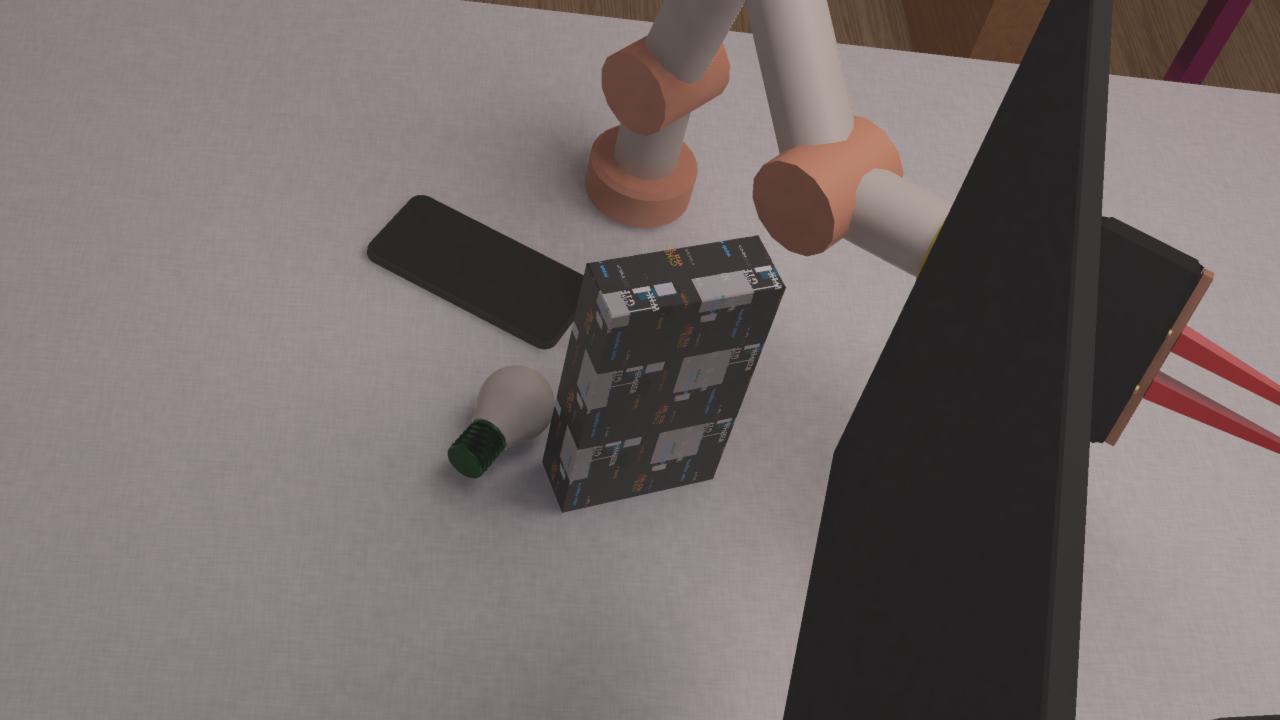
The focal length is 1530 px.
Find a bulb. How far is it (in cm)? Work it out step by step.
Position in the image: (503, 418)
Endpoints: (447, 452), (547, 381)
Size in the image = √((547 - 447)² + (452 - 381)²) = 123 px
True size ≈ 7.5 cm
Depth = focal length · true size / size in the image = 1530 · 7.5 / 123 = 93.3 cm
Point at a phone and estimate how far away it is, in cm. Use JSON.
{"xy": [479, 270], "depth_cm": 101.9}
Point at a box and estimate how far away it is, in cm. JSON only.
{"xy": [658, 369], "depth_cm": 83.3}
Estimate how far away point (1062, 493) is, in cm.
37.9
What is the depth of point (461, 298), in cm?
100.1
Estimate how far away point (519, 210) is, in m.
1.071
